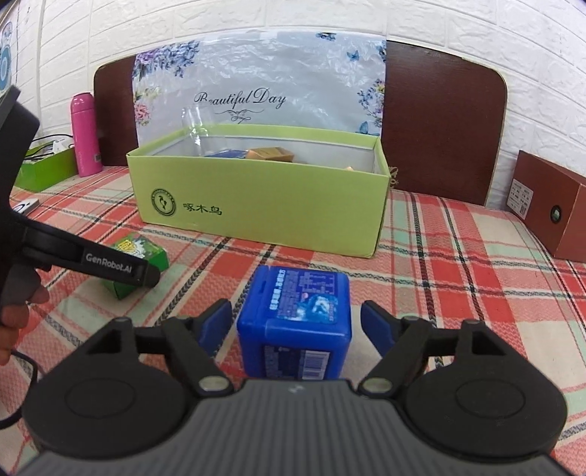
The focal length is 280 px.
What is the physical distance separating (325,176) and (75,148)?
0.608m

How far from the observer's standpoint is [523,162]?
0.336 m

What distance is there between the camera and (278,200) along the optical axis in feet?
0.831

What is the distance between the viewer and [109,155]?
55.3cm

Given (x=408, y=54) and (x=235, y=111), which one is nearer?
(x=408, y=54)

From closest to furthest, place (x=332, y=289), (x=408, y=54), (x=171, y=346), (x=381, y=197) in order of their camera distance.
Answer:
(x=171, y=346), (x=332, y=289), (x=381, y=197), (x=408, y=54)

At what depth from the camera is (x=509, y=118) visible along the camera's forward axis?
339 mm

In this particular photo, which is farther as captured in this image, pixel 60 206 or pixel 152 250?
pixel 60 206

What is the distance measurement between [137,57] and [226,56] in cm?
22.2

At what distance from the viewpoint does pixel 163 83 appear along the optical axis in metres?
0.434

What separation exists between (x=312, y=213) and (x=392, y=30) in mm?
347

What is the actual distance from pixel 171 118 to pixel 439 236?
0.500 m

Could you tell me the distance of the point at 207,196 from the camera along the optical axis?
0.269 metres

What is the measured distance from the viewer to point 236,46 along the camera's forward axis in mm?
379

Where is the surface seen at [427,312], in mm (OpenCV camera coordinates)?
(111, 62, 206)

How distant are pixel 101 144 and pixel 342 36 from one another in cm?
59.4

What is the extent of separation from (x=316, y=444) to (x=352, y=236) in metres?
0.227

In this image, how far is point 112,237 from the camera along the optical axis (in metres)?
0.285

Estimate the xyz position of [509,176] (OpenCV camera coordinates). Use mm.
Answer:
(397, -114, 389)

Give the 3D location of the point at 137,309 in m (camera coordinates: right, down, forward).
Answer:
(-0.126, 0.058, 0.196)

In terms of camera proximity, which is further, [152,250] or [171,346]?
[152,250]

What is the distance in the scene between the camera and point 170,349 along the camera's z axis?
0.244 feet

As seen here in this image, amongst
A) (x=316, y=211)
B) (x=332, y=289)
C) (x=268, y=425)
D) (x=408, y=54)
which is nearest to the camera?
(x=268, y=425)
